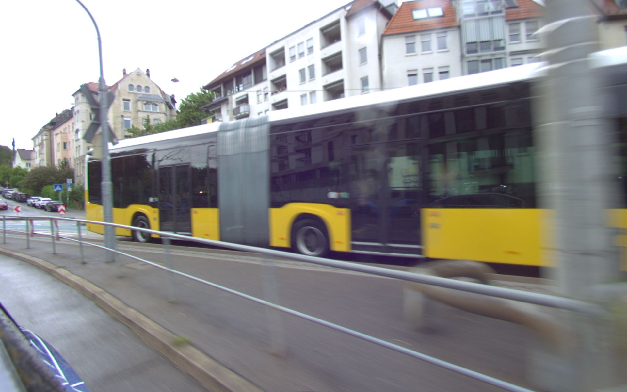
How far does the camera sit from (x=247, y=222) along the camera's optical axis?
7694 mm

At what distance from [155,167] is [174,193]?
96cm

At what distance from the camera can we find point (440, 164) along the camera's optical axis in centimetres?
777

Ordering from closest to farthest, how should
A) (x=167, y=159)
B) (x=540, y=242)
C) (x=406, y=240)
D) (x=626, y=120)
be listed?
(x=626, y=120)
(x=540, y=242)
(x=406, y=240)
(x=167, y=159)

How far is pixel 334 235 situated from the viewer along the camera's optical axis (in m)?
6.48

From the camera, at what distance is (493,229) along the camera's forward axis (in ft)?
16.7

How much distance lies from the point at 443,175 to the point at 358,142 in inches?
109

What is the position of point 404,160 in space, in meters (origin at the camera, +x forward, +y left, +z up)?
(5.74, -1.69, 0.59)

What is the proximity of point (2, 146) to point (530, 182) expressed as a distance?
54767 millimetres

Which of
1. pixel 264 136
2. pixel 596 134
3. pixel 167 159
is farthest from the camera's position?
pixel 167 159

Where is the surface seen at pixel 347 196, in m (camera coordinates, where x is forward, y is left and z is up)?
(6.26, -0.75, -0.02)

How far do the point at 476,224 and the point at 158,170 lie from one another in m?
8.24

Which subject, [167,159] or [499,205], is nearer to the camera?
[499,205]

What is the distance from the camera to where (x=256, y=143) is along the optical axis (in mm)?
7506

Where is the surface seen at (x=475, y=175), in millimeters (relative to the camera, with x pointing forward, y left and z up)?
(5298, -2708, 302)

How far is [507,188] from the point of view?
5.01 meters

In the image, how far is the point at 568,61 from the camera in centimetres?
269

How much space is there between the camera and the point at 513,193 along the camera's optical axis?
16.3 feet

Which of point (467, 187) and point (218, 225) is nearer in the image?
point (467, 187)

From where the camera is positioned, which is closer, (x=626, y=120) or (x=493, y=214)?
(x=626, y=120)

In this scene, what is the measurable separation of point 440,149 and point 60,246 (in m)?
10.4

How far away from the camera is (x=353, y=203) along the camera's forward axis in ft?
20.4

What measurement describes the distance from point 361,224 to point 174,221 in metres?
5.48
